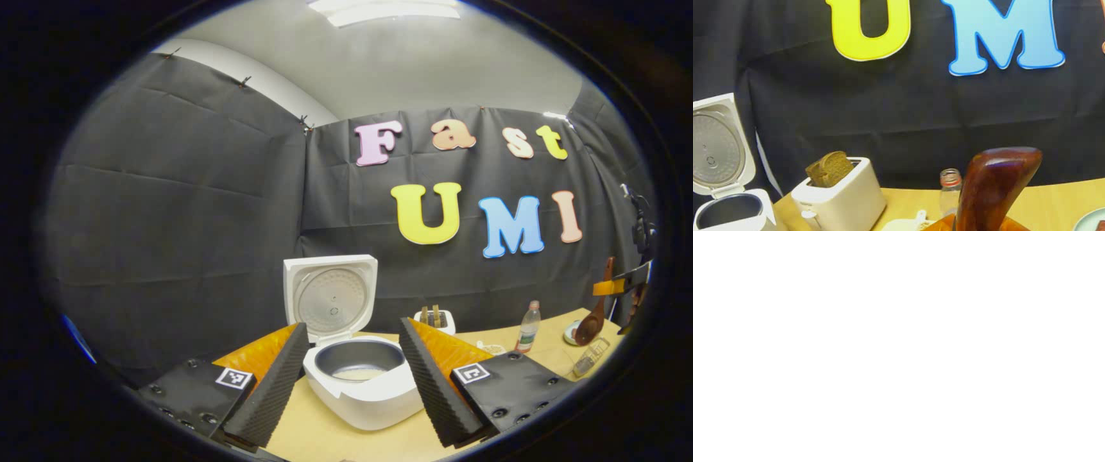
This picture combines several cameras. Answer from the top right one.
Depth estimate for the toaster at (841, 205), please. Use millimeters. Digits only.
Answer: 482
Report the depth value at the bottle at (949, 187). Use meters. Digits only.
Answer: 0.365
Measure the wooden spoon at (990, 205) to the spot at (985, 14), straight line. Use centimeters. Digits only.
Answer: 71.2
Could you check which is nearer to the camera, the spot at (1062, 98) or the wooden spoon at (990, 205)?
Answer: wooden spoon at (990, 205)
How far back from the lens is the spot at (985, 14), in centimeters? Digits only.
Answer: 65.3
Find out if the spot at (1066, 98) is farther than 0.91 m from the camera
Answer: no
